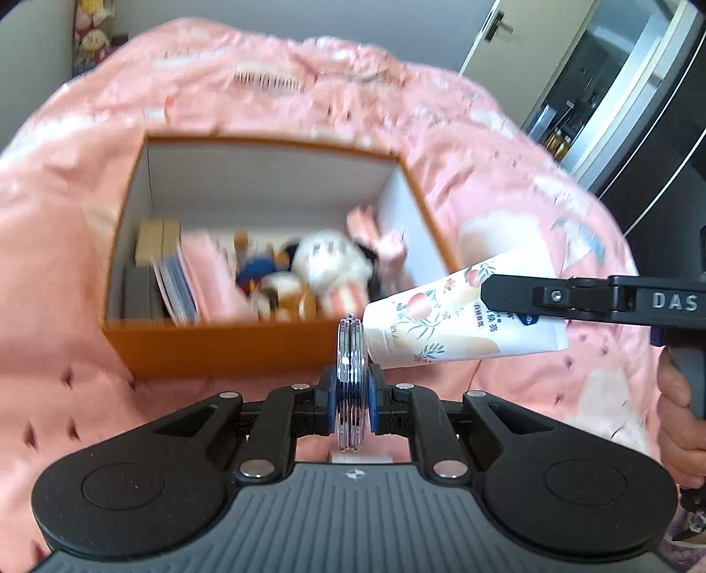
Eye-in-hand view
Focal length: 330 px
Prompt: How far into the scene is the point at (399, 405), counting from the camera? Round it. Answer in a sentence.
Response: The range from the camera to the point at (399, 405) is 10 cm.

Prompt: Depth reading at the point at (311, 312)? Round it. Answer in a sentence.
Response: The estimated depth of the point at (311, 312) from the camera is 30 cm.

Prompt: Need depth of the point at (354, 153) from the camera. Round it. Answer in a sentence.
Response: Along the camera's viewing axis, the point at (354, 153) is 36 cm out.

Prompt: How far from the camera would you say the point at (219, 388) is? Round it. Answer in a sentence.
Response: The camera sees the point at (219, 388) at a depth of 28 cm.

Prompt: I need the depth offset of the point at (288, 27) relative to the point at (553, 414), please. Round it. Answer in a sentence.
Response: The depth offset of the point at (288, 27) relative to the point at (553, 414) is 122 cm.

Prompt: depth from camera for the point at (115, 116)
Round it. Answer in a sentence.
Response: The estimated depth of the point at (115, 116) from the camera is 36 cm.

